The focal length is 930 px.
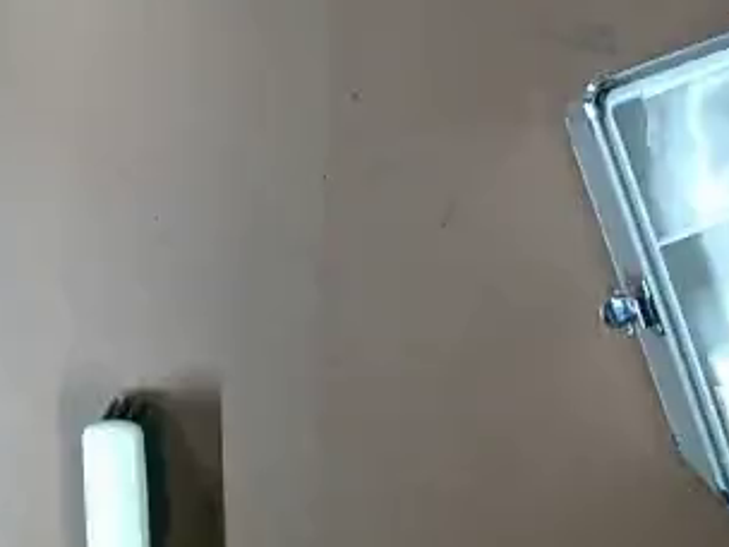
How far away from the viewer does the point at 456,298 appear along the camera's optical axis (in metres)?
0.61

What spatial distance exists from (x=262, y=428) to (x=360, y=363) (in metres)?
0.08

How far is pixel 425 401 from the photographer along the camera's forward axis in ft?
2.04

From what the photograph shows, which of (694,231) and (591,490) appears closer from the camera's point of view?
(694,231)

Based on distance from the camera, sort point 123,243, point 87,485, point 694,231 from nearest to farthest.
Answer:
point 694,231 < point 87,485 < point 123,243

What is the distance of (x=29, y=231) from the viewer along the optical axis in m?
0.64

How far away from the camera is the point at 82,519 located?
652 millimetres

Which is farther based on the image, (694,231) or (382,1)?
(382,1)

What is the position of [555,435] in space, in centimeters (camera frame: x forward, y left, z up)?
(61.5, -12.8, -10.8)

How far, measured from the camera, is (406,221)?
2.017 feet

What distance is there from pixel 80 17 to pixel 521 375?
0.38 metres

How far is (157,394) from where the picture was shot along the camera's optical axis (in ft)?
2.10

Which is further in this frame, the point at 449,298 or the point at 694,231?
the point at 449,298

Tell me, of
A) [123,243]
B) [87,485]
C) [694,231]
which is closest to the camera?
[694,231]

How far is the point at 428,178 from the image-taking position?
0.61 m

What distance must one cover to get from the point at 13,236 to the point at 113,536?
8.29 inches

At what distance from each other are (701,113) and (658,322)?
11.5 cm

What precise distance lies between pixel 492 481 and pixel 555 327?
112 millimetres

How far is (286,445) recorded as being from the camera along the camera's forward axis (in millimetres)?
634

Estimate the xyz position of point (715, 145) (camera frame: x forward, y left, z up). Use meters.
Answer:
(0.489, -0.191, 0.070)

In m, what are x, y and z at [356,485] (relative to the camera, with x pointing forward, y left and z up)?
(0.631, 0.005, -0.143)

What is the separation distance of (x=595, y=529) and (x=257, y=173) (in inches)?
12.93

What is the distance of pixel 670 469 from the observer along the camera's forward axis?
0.61 m
